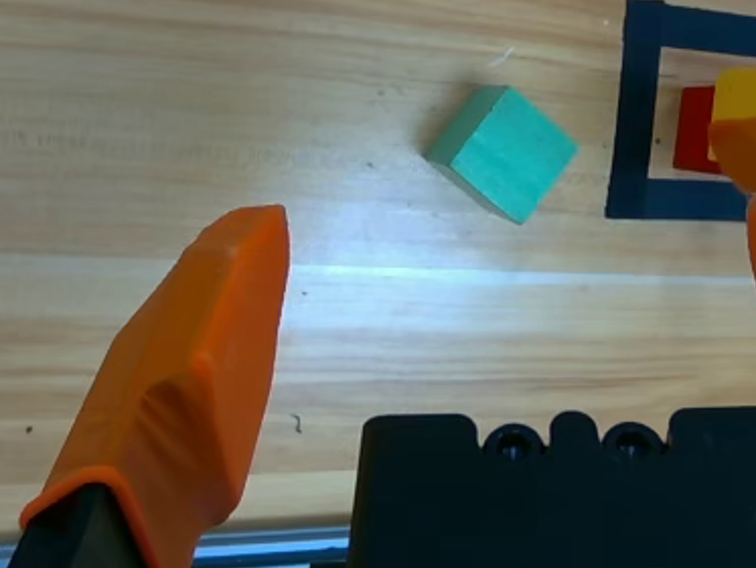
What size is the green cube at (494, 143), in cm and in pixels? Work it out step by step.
Physical span ≈ 5.2 cm
Opposite edges: (456, 114), (551, 187)
Span in pixels = sqrt((551 - 456)^2 + (187 - 114)^2) = 120 px
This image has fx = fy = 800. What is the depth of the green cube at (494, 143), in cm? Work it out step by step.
Distance from the camera = focal length * physical span / span in pixels = 800 * 5.2 / 120 = 34.7 cm
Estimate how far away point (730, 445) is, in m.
0.08
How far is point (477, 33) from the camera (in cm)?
35.0
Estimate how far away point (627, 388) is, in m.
0.39
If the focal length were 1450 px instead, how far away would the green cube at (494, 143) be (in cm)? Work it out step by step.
Distance from the camera = focal length * physical span / span in pixels = 1450 * 5.2 / 120 = 62.8 cm
